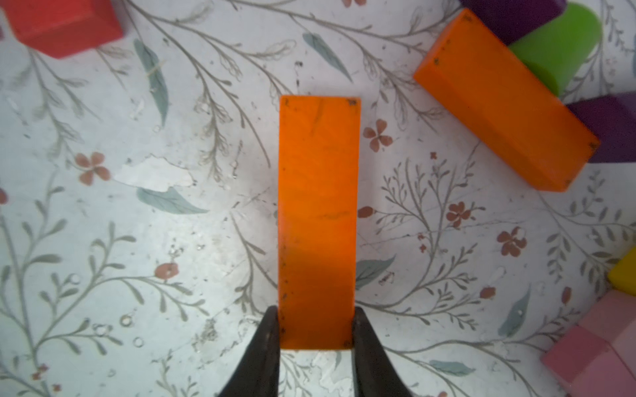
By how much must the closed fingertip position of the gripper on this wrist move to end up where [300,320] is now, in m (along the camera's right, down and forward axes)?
(-0.006, -0.005, -0.009)

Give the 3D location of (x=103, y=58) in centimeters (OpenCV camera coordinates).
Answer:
(-9.2, -5.5, 9.7)

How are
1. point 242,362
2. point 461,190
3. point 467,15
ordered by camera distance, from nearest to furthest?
point 242,362, point 467,15, point 461,190

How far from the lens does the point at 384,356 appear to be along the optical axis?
0.221 ft

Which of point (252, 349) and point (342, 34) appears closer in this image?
point (252, 349)

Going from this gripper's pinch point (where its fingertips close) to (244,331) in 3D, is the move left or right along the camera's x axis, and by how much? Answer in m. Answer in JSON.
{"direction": "left", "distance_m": 0.037}

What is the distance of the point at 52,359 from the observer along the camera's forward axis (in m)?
0.107

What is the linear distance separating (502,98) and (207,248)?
151 millimetres

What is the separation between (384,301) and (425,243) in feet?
0.119

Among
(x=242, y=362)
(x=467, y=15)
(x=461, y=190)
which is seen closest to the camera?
(x=242, y=362)

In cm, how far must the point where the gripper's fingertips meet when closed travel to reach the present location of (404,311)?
5.5

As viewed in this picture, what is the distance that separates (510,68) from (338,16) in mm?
80

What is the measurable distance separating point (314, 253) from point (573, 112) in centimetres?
13.4

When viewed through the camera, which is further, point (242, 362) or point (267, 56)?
point (267, 56)

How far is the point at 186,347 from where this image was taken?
0.369ft

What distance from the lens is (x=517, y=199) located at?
12.0 cm

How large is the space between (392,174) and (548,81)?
0.250 ft

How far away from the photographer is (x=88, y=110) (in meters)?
0.098

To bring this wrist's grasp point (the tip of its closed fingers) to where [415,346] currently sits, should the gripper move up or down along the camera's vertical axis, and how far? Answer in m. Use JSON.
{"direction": "down", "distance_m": 0.028}

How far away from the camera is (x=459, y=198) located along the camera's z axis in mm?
117

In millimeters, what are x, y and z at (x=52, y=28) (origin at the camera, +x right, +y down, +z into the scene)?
(-96, -57, 81)

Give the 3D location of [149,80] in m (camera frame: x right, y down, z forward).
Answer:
(-0.074, -0.048, 0.099)

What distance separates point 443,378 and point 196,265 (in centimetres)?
14.8

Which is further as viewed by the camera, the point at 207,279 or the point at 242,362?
the point at 207,279

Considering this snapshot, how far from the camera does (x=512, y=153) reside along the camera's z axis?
4.13 inches

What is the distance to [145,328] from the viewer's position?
110mm

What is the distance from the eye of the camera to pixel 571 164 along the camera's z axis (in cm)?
10.5
